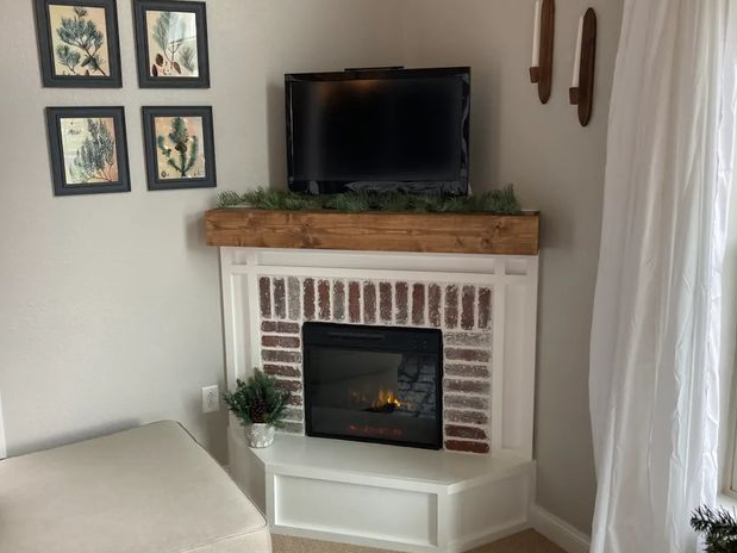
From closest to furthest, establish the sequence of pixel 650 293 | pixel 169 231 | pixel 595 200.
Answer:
pixel 650 293, pixel 595 200, pixel 169 231

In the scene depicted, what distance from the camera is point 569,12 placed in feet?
8.10

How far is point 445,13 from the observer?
3007mm

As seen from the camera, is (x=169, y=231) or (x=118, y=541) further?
(x=169, y=231)

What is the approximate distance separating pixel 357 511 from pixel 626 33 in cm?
190

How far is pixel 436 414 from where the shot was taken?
293 cm

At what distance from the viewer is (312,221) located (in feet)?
9.18

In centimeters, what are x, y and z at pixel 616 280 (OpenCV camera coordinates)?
(74, 1, 220)

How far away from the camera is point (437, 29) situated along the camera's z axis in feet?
10.0

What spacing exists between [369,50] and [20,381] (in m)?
1.99

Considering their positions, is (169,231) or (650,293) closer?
(650,293)

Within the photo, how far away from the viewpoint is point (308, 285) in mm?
2981

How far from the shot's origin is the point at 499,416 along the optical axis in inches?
113

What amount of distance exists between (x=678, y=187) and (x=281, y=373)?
1.77 metres

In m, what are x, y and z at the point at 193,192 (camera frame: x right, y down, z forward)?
(-0.72, -0.35, 2.97)

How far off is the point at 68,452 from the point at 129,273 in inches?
28.4

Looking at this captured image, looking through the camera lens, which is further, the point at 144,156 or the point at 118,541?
the point at 144,156

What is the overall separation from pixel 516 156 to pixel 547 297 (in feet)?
1.78

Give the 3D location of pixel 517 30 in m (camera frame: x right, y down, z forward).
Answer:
(0.55, -0.90, 2.68)

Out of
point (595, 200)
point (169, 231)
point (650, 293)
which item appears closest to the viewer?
point (650, 293)

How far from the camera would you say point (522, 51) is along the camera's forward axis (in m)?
2.67

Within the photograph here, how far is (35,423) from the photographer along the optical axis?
2.78m

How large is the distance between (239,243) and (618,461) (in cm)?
161
